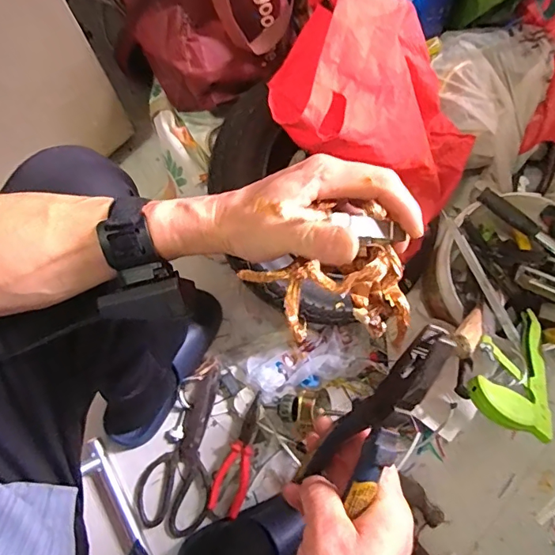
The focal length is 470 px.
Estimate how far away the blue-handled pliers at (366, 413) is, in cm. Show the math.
Opposite edges: (443, 329), (298, 482)
True span across the line of sight: about 13.7 cm
Span in pixels = sqrt((443 - 298)^2 + (482 - 329)^2) = 211 px
Depth = focal length * true span / span in pixels = 470 * 13.7 / 211 = 30.5 cm
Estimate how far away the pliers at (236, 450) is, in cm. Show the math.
Opposite edges: (258, 392), (227, 517)
True span across the line of sight: about 20.4 cm
Span in pixels = sqrt((258 - 227)^2 + (517 - 392)^2) = 129 px
Depth = focal length * true span / span in pixels = 470 * 20.4 / 129 = 74.3 cm
